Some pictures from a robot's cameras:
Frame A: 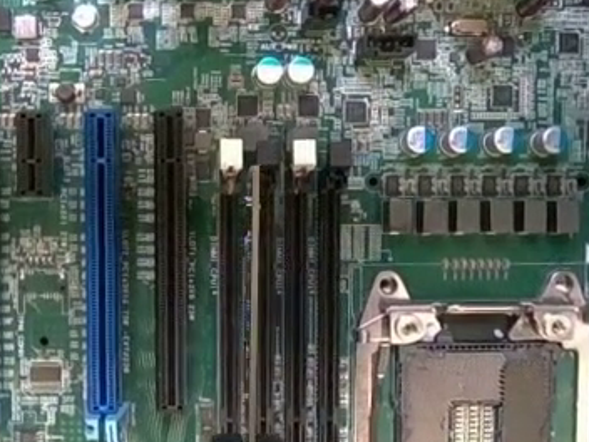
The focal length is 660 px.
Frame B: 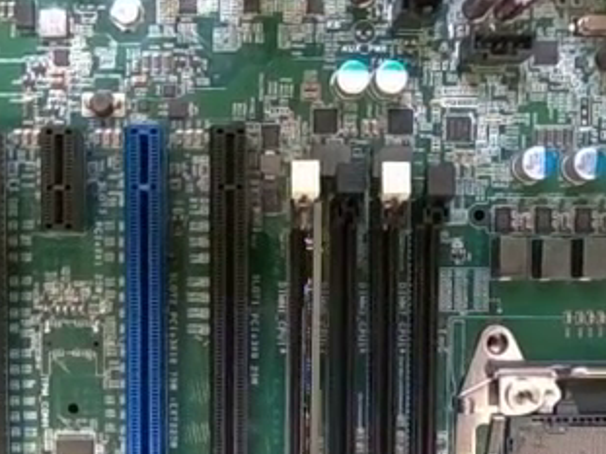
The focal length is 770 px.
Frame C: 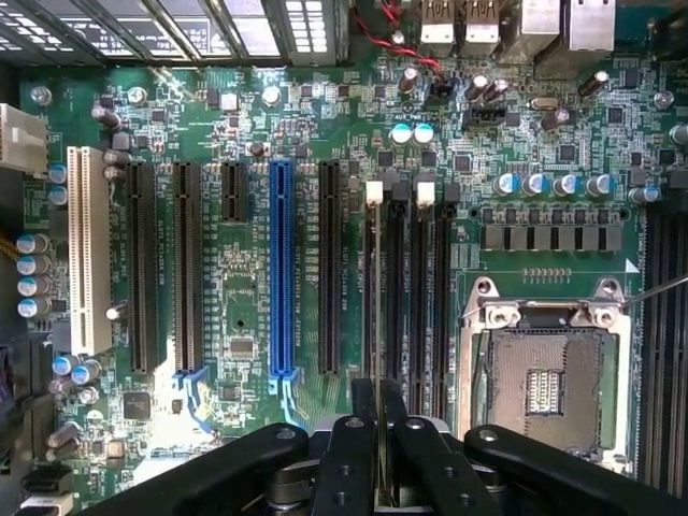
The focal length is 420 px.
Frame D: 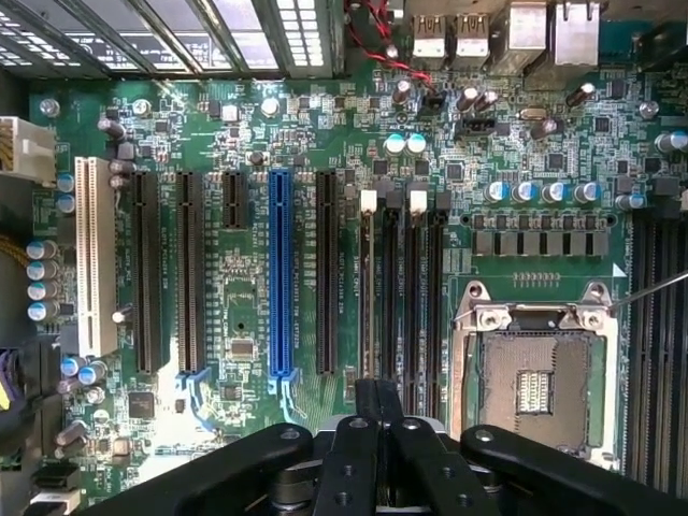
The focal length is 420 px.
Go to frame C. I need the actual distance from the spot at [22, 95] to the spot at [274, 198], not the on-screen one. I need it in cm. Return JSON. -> {"estimate_cm": 12.1}
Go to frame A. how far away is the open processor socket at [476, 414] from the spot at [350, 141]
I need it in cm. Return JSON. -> {"estimate_cm": 9.6}
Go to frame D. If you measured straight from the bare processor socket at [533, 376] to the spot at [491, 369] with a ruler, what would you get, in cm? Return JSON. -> {"estimate_cm": 2.0}
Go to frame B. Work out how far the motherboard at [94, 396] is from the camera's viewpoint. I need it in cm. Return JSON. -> {"estimate_cm": 18.9}
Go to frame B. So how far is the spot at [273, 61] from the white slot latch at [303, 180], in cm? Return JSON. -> {"estimate_cm": 3.7}
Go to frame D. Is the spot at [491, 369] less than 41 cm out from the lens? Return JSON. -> {"estimate": true}
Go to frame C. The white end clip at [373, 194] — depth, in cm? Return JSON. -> {"estimate_cm": 16.7}
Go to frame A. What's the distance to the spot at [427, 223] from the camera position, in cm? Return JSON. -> {"estimate_cm": 20.8}
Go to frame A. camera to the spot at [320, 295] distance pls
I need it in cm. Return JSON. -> {"estimate_cm": 20.7}
